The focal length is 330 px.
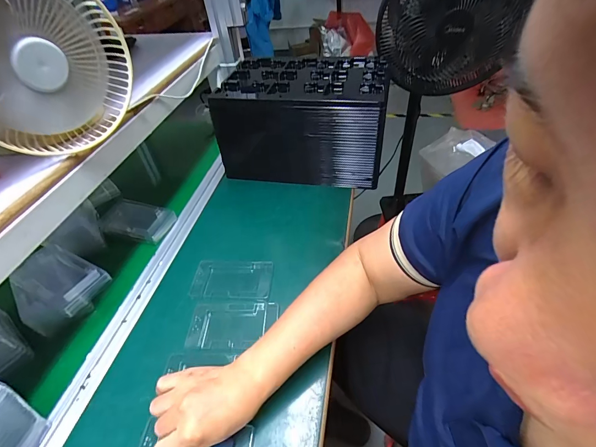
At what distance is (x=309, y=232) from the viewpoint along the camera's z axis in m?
0.64

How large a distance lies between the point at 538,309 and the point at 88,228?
0.67 meters

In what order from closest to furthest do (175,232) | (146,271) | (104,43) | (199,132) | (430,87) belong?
1. (104,43)
2. (146,271)
3. (175,232)
4. (430,87)
5. (199,132)

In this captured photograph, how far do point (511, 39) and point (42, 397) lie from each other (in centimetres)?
113.9

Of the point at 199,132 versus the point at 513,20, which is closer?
the point at 513,20

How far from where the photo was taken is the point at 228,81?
0.68 m

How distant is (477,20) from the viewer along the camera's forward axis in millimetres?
727

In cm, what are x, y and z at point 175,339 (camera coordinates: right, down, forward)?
(-17.2, 16.4, 46.3)

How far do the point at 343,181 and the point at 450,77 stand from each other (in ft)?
1.47

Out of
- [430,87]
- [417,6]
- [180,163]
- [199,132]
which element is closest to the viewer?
[417,6]

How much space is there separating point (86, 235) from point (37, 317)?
159 millimetres

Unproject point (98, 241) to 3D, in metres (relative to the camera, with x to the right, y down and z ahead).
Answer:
(-0.371, 0.033, 0.609)

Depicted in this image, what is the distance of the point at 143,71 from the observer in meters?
0.80

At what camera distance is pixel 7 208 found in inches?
13.78

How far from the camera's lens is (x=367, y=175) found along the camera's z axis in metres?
0.67

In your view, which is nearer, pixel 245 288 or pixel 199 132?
pixel 245 288

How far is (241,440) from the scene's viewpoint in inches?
14.77

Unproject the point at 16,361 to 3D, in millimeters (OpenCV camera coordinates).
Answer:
(-389, 191, 454)

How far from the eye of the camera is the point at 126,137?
50.9 centimetres

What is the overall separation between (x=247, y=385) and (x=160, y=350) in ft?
0.52

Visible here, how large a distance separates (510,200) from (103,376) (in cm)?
53.0

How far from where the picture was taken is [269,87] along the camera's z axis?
25.55 inches
